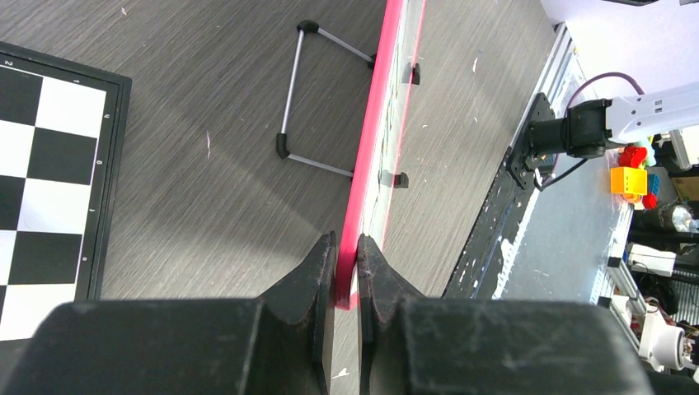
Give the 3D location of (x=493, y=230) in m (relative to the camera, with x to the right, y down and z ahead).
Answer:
(0.241, 0.052, 0.594)

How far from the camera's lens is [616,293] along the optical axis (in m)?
0.93

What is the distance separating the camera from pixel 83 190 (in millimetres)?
255

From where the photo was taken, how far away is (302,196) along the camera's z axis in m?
0.39

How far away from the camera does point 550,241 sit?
71.2 centimetres

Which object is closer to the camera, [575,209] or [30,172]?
[30,172]

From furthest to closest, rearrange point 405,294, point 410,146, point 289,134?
1. point 410,146
2. point 289,134
3. point 405,294

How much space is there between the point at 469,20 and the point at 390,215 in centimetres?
35.4

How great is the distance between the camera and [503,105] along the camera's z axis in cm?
62.1

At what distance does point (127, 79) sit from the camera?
27.1 cm

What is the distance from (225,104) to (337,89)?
0.13 m

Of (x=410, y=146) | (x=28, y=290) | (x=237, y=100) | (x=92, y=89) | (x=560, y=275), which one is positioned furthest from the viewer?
(x=560, y=275)

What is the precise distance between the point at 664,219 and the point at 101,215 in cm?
368.1

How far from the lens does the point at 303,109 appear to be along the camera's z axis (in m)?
0.39

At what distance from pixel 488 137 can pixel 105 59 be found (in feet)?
1.74

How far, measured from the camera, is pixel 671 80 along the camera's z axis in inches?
29.83

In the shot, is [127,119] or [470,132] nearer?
[127,119]

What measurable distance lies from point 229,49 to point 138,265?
0.21 metres

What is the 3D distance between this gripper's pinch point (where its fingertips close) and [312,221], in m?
0.24

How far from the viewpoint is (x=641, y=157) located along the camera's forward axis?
0.91 meters

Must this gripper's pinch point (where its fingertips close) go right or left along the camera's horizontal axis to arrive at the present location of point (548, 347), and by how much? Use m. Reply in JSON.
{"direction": "right", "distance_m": 0.020}

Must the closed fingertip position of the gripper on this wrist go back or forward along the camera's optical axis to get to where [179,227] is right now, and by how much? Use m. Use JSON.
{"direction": "forward", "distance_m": 0.162}

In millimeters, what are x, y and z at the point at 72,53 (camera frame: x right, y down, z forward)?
(-210, -112, 268)

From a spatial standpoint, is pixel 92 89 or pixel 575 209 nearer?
pixel 92 89

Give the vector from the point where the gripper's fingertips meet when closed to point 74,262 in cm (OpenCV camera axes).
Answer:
(-19.3, 2.7, 10.2)

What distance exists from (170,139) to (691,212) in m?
3.86

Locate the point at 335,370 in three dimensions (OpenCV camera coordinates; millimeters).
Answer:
(-15, 197, 407)
